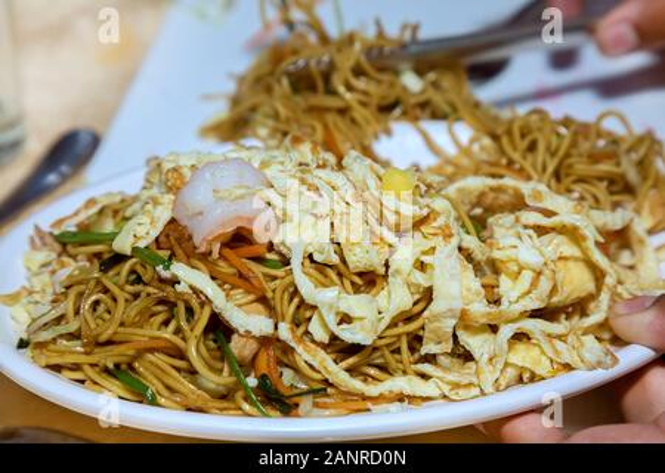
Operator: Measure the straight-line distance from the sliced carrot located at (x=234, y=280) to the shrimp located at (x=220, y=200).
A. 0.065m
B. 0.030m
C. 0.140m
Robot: B.
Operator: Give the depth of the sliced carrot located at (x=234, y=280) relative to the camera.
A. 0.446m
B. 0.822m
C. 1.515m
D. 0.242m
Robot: A.
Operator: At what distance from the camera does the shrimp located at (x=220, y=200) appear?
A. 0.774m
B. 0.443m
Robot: B.
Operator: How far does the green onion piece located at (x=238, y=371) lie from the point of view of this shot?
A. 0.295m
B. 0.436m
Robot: B.
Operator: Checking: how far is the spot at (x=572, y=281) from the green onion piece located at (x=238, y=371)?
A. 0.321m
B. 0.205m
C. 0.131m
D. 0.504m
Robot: C.
